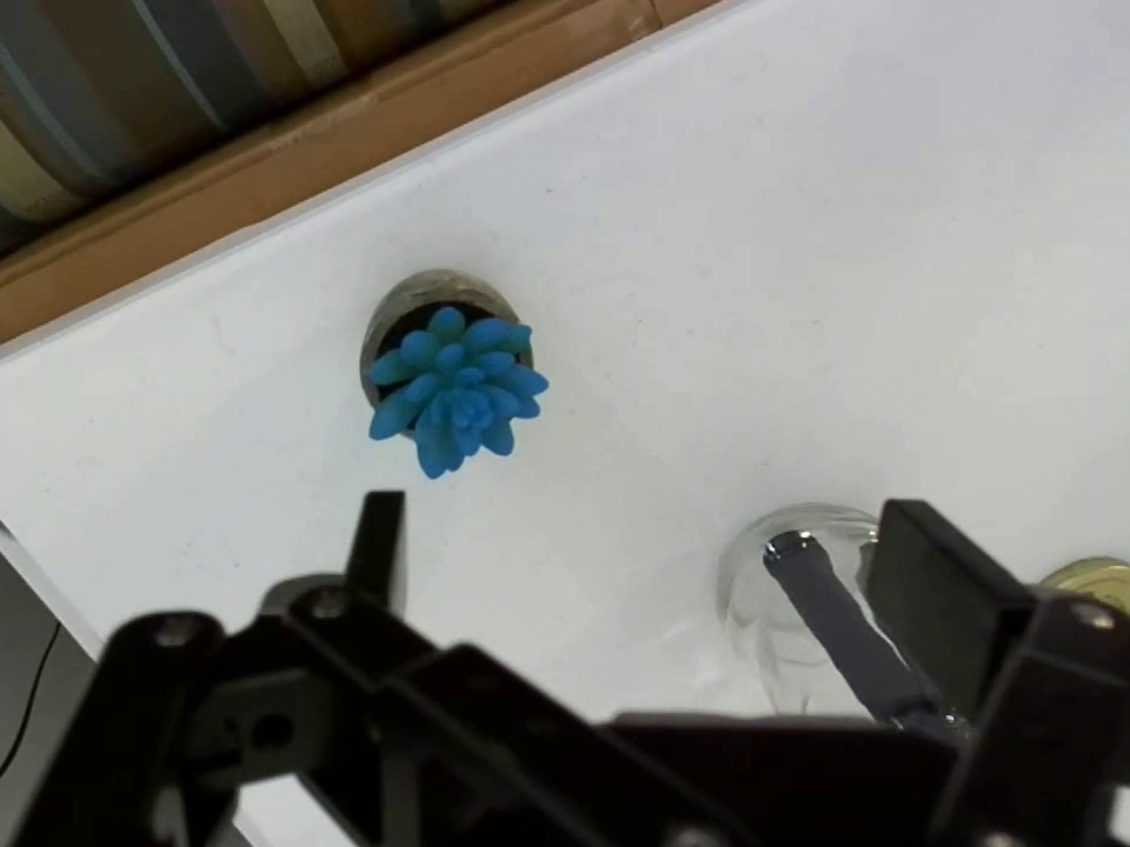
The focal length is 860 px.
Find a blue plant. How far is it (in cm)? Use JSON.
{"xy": [469, 392], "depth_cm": 27.6}
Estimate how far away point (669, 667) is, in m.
0.432
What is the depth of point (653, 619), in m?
0.418
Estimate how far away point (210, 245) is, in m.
0.347
